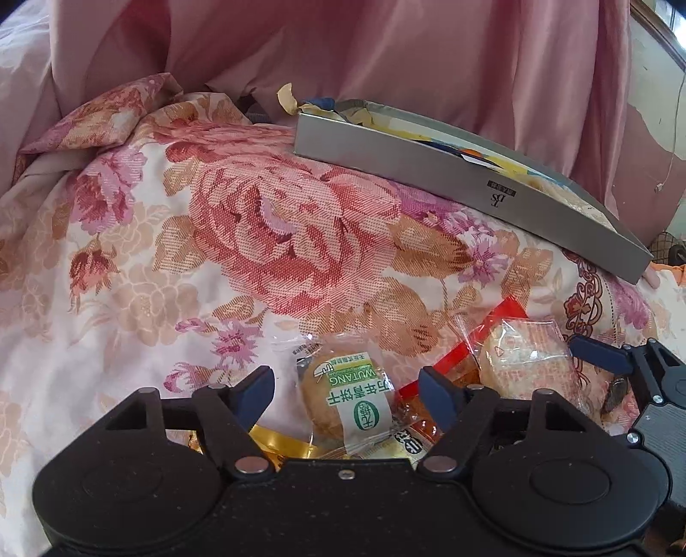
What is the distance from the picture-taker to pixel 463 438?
2.76 inches

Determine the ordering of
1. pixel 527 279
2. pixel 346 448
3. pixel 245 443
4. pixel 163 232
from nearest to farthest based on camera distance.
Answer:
pixel 245 443 → pixel 346 448 → pixel 163 232 → pixel 527 279

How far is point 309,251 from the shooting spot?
0.702 ft

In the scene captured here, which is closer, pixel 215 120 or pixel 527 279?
pixel 527 279

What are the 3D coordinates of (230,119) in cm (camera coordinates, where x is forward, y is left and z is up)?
(30.7, 13.1, 20.0)

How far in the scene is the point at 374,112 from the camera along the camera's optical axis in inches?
16.19

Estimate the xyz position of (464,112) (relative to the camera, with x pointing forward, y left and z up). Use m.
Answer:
(0.421, -0.187, 0.289)

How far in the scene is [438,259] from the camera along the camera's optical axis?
0.717ft

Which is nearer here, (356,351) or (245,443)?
(245,443)

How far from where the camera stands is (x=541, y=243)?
225mm

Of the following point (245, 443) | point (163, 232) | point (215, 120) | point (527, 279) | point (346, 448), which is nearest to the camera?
point (245, 443)

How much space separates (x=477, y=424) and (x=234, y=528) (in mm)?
64

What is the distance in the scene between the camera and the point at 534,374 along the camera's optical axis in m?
0.168

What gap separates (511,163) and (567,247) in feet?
0.778

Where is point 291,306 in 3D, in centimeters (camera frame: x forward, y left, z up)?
(20.6, 3.5, -0.7)

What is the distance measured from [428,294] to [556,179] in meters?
0.359

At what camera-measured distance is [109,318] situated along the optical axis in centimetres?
16.5

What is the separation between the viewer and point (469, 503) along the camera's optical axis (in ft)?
0.158

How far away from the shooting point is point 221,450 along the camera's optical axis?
0.064m

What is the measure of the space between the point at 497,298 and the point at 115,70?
0.423 metres

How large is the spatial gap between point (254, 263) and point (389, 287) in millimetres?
94

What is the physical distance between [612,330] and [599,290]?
4.6 cm

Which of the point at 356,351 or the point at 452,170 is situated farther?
the point at 452,170
